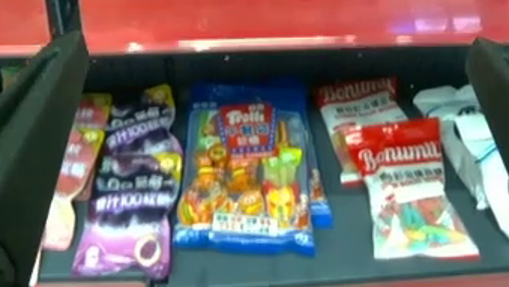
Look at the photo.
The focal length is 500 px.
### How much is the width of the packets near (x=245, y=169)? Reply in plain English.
Measured across, the packets near (x=245, y=169) comes to 0.134 meters.

